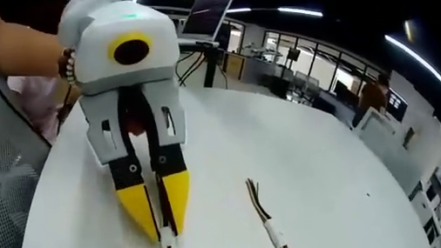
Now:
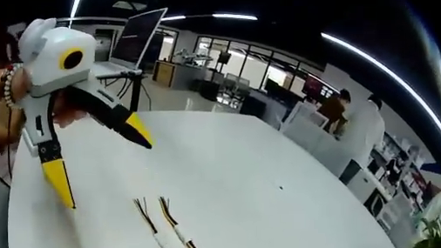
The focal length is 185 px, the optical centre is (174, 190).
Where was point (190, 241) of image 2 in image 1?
[285, 246]
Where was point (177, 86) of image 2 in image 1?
[247, 79]
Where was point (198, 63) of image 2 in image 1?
[267, 58]
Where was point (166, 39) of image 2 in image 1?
[233, 32]
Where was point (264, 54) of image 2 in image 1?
[332, 54]
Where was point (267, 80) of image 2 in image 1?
[337, 82]
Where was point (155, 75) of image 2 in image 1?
[224, 66]
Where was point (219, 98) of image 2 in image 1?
[288, 96]
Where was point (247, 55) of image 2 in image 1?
[316, 54]
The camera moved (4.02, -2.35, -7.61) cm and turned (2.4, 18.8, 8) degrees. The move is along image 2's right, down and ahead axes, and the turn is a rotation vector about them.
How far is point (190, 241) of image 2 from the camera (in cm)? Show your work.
In image 1: (285, 246)
Lens distortion: too large to triangulate
Depth ≈ 25.7 cm
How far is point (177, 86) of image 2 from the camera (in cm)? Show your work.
In image 1: (247, 79)
Lens distortion: too large to triangulate
Depth ≈ 439.5 cm
